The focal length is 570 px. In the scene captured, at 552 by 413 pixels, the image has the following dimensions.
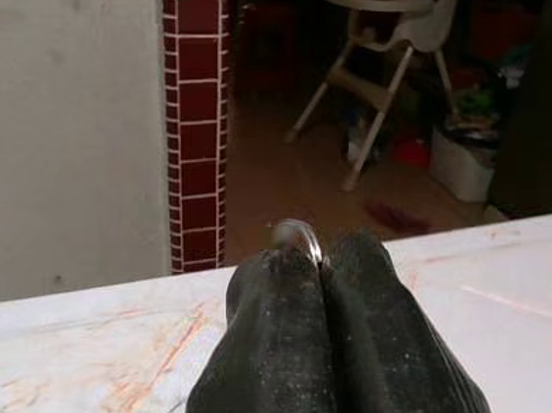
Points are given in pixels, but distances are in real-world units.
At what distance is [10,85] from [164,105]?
16.6 centimetres

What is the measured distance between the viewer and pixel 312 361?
63 millimetres

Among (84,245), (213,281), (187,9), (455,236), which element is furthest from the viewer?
(84,245)

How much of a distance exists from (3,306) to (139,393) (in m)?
0.106

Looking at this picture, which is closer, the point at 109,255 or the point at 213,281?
the point at 213,281

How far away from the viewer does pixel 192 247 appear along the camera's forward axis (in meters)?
0.745

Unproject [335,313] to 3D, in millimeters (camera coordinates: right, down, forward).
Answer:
(8, 14, 74)

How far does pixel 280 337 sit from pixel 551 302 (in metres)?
0.334

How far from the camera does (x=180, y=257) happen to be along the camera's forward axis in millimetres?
747

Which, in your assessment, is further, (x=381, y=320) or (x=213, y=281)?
(x=213, y=281)

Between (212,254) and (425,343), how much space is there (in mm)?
700

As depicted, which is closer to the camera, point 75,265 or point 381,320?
point 381,320

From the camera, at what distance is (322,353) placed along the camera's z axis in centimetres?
6.6

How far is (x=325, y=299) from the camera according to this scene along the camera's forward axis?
0.262 ft

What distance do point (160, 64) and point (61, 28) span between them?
108 mm

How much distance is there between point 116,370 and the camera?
0.910 feet

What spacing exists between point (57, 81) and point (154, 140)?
0.126m

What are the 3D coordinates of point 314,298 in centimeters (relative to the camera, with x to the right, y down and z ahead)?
(0.5, 1.2, 7.5)

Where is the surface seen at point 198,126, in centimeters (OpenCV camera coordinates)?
(-9.2, -9.3, 67.3)

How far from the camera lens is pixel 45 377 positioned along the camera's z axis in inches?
10.66

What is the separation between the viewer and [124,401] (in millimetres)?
261

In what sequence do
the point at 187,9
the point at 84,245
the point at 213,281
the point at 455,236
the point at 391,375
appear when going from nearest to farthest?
the point at 391,375 < the point at 213,281 < the point at 455,236 < the point at 187,9 < the point at 84,245

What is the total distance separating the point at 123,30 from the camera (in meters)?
0.630
